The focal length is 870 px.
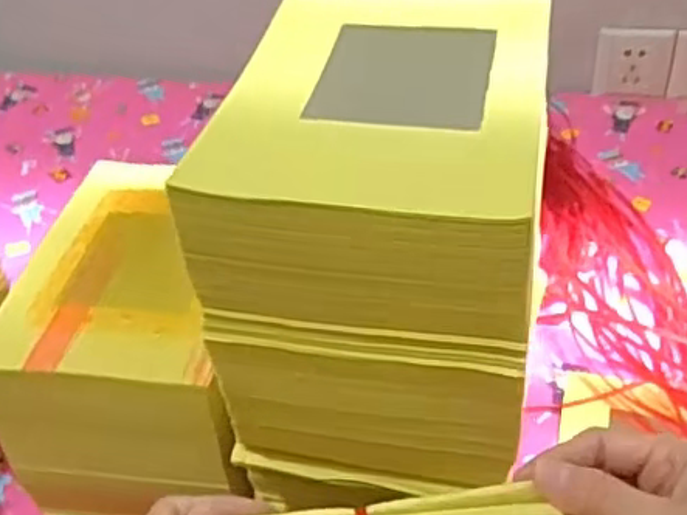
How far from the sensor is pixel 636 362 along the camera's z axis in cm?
70.8

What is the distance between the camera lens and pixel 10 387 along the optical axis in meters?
0.529

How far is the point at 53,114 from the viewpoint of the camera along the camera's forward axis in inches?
41.34

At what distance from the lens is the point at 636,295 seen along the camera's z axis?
30.38 inches

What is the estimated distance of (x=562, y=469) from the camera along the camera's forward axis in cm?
35.6

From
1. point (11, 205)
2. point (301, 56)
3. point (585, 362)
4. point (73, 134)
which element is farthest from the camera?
point (73, 134)

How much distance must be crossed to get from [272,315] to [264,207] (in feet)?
0.202

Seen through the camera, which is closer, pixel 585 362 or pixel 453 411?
pixel 453 411

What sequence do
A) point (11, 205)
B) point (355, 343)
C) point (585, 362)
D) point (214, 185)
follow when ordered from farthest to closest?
point (11, 205), point (585, 362), point (355, 343), point (214, 185)

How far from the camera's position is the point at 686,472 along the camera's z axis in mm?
357

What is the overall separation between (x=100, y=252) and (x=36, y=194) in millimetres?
359

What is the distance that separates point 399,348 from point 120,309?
0.748 feet

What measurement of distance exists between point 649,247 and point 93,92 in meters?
0.684

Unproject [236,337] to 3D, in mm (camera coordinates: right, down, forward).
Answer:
(-54, 40, 435)

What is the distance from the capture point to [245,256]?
0.401 m

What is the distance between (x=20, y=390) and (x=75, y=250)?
120 millimetres

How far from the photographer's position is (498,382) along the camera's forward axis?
0.421 metres

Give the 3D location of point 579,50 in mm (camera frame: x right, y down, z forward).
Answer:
(280, -245, 1037)

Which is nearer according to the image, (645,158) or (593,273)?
(593,273)

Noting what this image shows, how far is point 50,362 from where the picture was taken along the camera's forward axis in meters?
0.529

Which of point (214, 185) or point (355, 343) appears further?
point (355, 343)

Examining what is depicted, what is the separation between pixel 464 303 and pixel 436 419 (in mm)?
85

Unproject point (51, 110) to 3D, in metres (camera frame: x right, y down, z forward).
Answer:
(-0.347, -0.174, 1.054)
